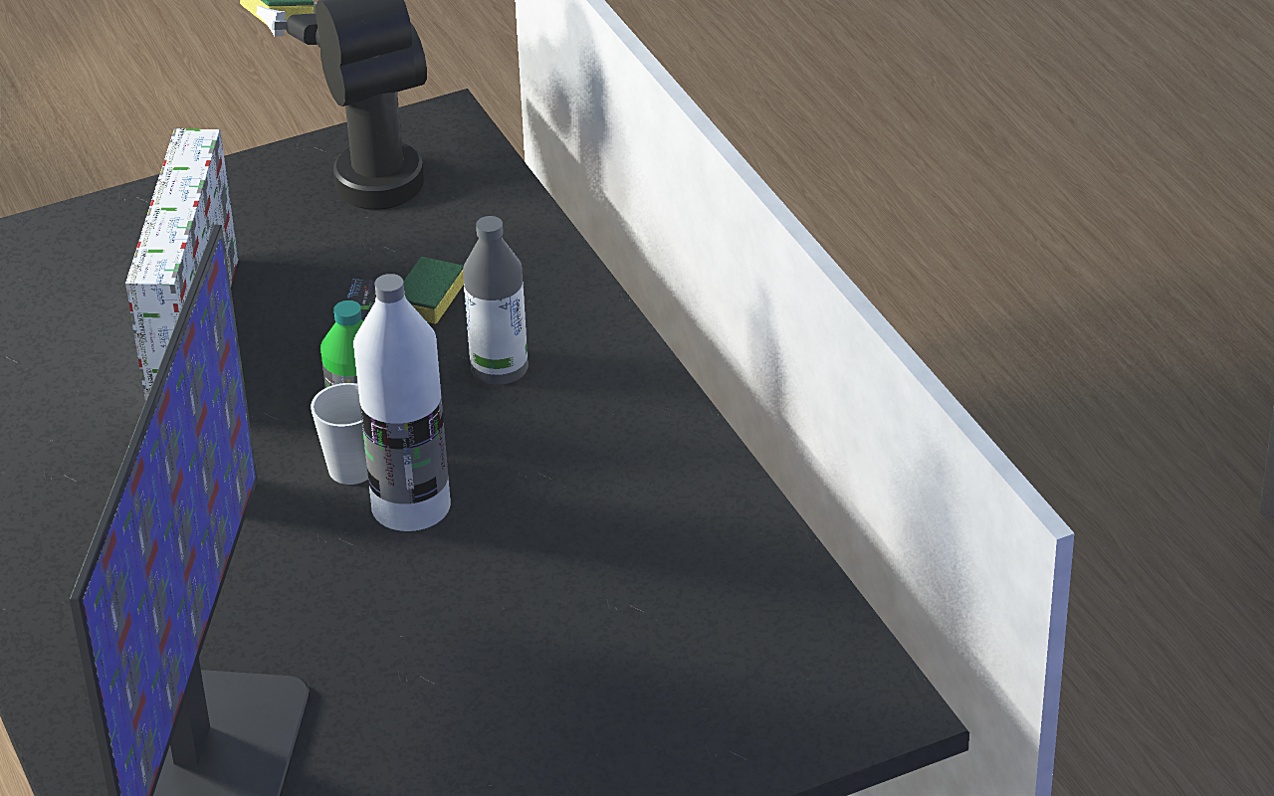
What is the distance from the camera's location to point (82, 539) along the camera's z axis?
3320mm

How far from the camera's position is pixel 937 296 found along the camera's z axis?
467.9 centimetres

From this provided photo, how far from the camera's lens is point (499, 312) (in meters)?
3.443

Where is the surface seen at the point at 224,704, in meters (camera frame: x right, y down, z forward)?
(-0.425, 0.317, 3.102)

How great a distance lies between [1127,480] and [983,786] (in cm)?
114.7

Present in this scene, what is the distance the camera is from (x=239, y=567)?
129.06 inches

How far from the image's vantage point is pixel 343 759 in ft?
10.012

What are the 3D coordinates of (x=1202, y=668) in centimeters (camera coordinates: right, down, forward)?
(75.9, 36.2, 403.5)

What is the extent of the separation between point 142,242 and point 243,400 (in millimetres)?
396

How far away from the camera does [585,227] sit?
3966mm

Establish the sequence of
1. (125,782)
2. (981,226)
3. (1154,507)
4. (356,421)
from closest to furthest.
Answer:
(125,782) < (356,421) < (1154,507) < (981,226)

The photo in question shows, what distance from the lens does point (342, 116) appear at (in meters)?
5.104

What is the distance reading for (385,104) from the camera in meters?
3.718

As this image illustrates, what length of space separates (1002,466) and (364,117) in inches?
42.61

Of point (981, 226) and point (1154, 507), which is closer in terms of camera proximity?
point (1154, 507)

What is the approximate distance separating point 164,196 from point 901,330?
1484 millimetres

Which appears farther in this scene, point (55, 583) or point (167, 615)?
point (55, 583)
